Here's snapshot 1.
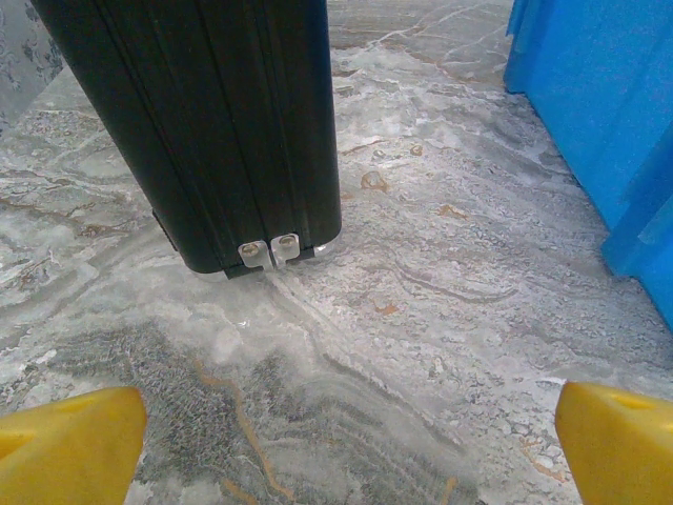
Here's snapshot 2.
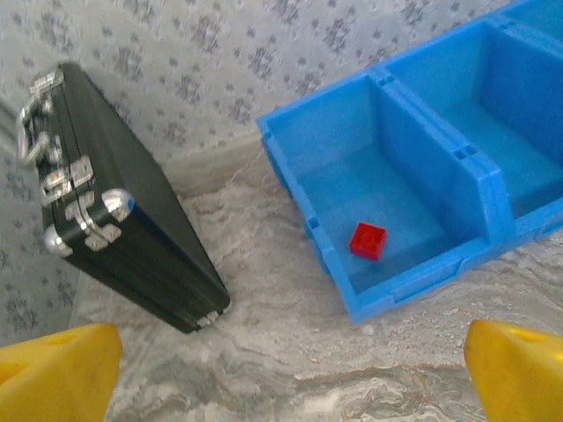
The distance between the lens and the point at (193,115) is 55.3 cm.
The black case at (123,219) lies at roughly 23.8 cm from the camera.
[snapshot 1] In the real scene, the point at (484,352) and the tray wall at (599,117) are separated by 11.7 cm, point to point.
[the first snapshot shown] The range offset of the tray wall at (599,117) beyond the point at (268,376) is 2.4 cm.
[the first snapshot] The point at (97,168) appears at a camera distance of 23.4 cm.
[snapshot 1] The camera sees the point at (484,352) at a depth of 15.7 cm.
